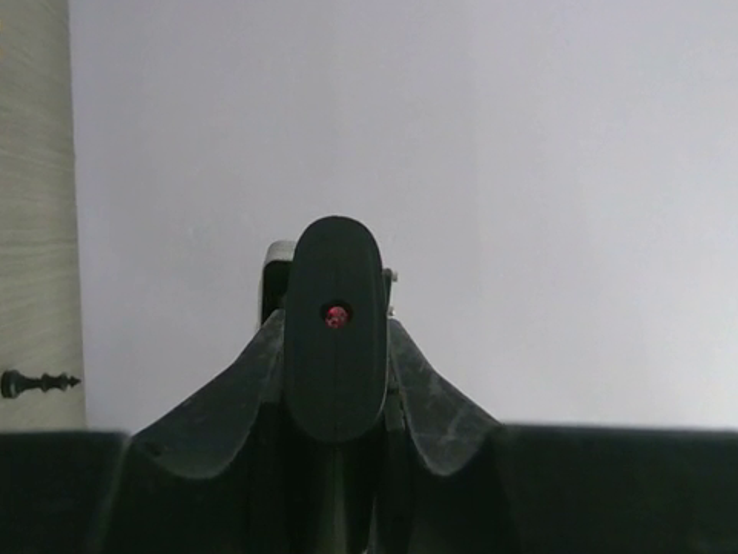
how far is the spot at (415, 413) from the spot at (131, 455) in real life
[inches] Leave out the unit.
2.2

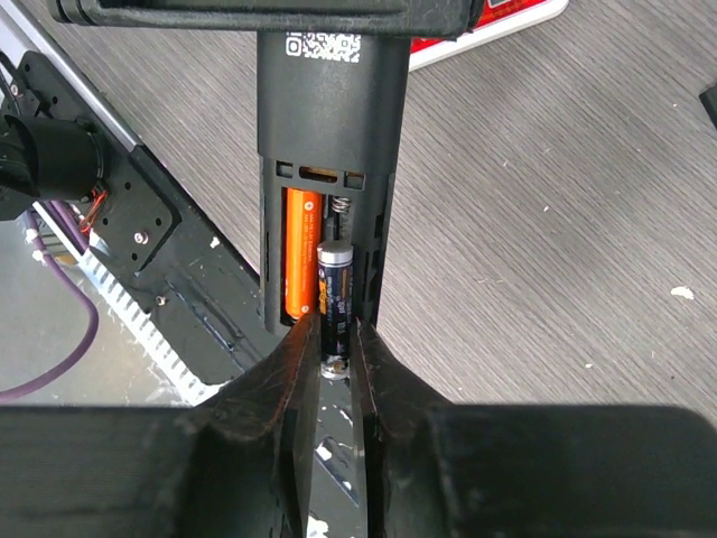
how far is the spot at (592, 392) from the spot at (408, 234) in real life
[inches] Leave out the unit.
5.7

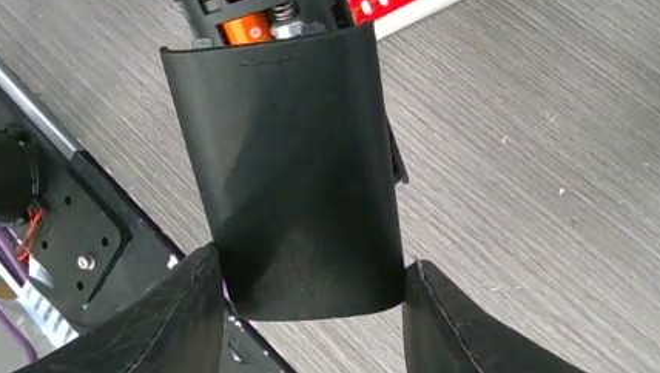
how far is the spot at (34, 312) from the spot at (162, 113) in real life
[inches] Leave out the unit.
7.3

